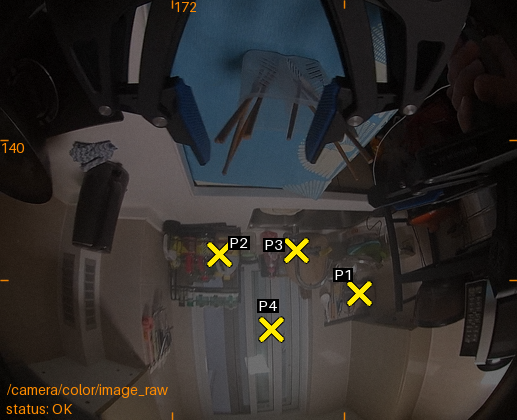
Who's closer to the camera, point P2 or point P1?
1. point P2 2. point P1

1.

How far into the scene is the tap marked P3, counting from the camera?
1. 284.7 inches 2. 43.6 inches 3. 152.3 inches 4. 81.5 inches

2.

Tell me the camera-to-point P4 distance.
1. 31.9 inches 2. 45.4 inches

2.

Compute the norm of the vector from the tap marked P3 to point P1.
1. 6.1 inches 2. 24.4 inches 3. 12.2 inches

2.

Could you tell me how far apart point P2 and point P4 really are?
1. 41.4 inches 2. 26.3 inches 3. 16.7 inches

2.

